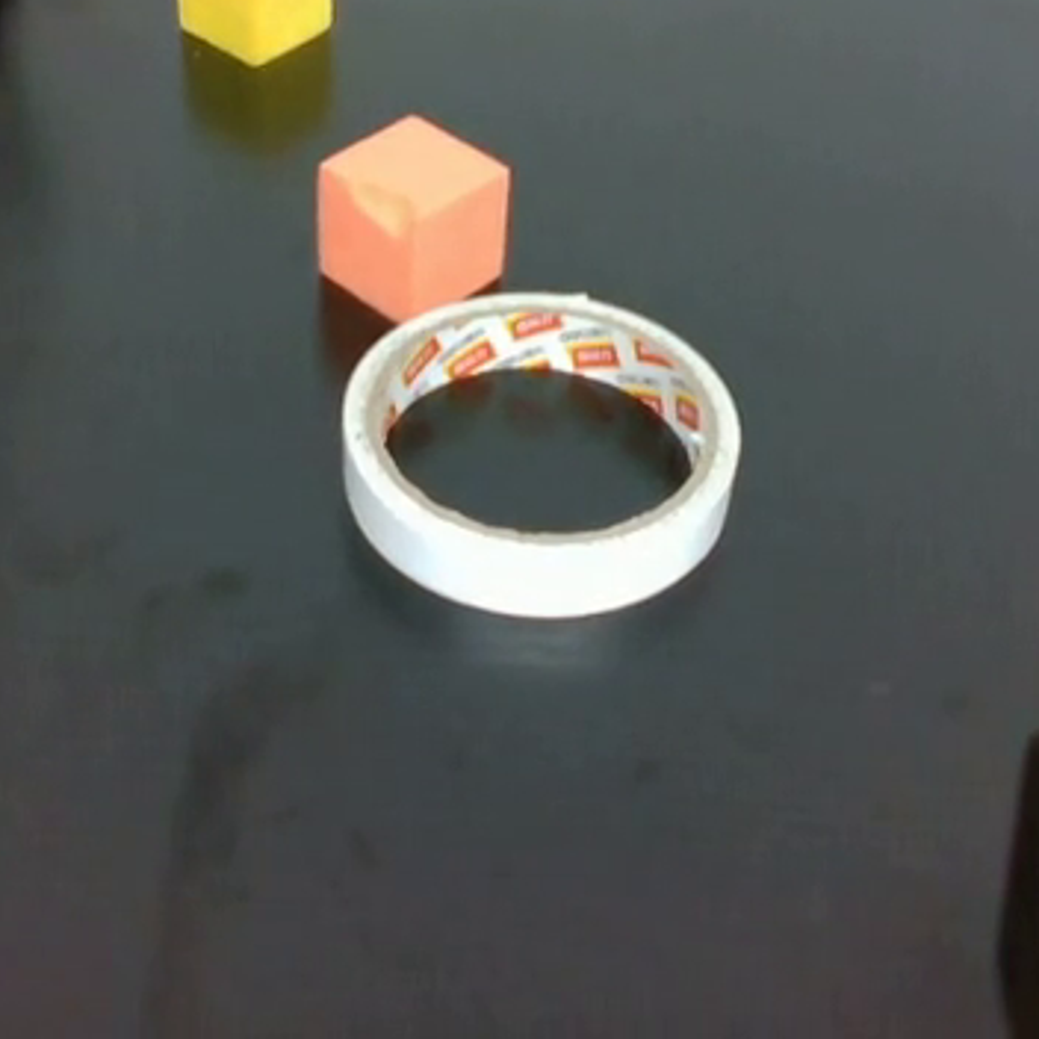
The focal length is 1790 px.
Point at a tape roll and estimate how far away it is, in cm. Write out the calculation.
Position in the image: (497, 568)
Edges: (343, 454), (736, 454)
Apparent span = 736 - 343 = 393 px
Physical span ≈ 8.9 cm
Depth = focal length * physical span / apparent span = 1790 * 8.9 / 393 = 40.5 cm
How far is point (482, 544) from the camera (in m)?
0.38
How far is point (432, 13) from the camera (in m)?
0.59
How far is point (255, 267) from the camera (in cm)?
48.4
